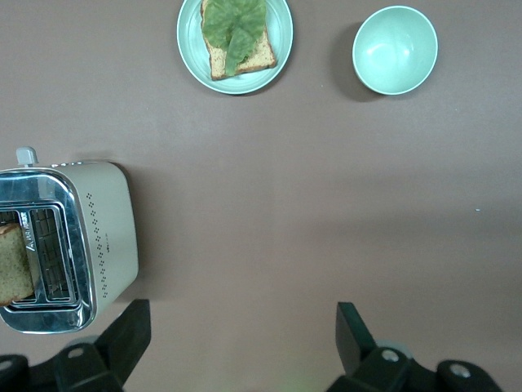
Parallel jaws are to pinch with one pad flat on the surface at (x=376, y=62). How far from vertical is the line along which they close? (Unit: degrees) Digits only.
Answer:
5
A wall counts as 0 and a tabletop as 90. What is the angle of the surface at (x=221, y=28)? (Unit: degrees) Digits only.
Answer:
86
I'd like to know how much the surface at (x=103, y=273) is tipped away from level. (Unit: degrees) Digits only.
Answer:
87
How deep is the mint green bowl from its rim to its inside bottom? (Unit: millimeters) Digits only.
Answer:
40
